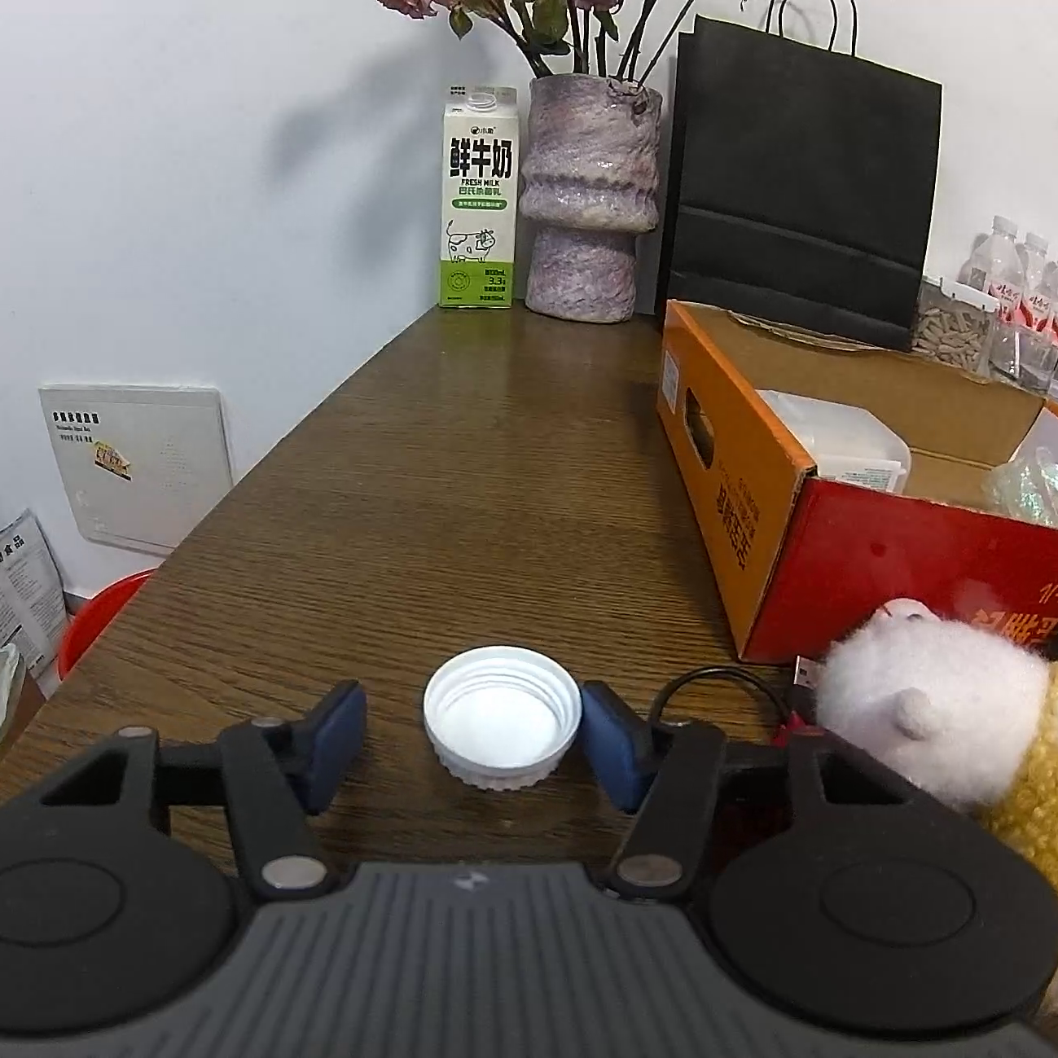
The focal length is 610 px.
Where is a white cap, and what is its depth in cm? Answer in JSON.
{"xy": [503, 711], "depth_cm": 14.6}
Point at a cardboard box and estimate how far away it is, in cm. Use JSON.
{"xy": [806, 553], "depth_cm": 15.7}
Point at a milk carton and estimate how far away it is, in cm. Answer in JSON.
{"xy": [480, 119], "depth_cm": 47.2}
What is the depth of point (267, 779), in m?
0.080
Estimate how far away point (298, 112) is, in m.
0.574
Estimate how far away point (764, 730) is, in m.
0.167
